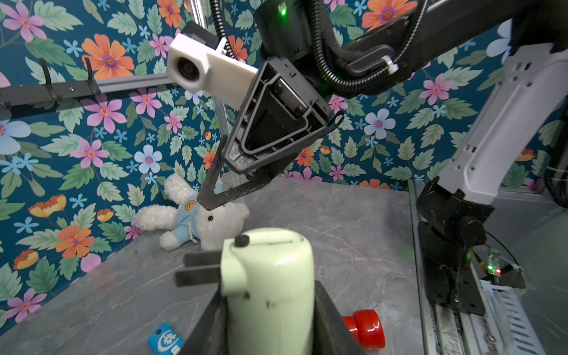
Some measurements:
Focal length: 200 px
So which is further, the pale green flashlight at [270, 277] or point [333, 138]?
point [333, 138]
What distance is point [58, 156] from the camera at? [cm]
45.8
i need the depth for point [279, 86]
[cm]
15.6
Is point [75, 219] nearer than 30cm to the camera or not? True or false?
False
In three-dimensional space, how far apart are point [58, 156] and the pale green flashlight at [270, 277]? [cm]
63.5
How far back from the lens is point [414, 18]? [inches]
8.2
